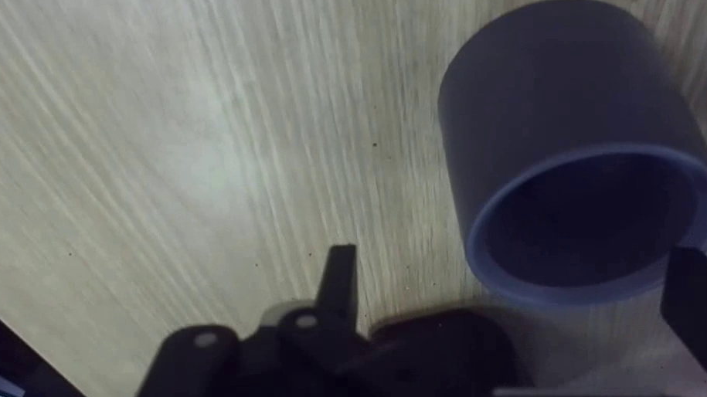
The spot at pixel [230, 360] or the spot at pixel [558, 272], which one's closer?
(A) the spot at pixel [230, 360]
(B) the spot at pixel [558, 272]
A

The spot at pixel [501, 19] closer than 400 mm to the lens?
(A) No
(B) Yes
B

Tell me how far into the scene the spot at pixel [212, 378] sits, measured from the camera.
(A) 457 mm
(B) 213 mm
(C) 99 mm
C

I need to know if the spot at pixel [228, 144] is closer than 200 mm to the camera.
(A) Yes
(B) No
B

How far is the spot at pixel [389, 337] from me, looking through this camera?
(A) 197 mm
(B) 105 mm
(C) 369 mm
C

How far away does the spot at pixel [525, 25] sit from the point where this was shot?
(A) 93 mm
(B) 201 mm
B

I need the actual distance from the spot at pixel [389, 337] to the spot at pixel [558, 272], not the on-screen one.
(A) 368 mm
(B) 172 mm
(C) 786 mm
B

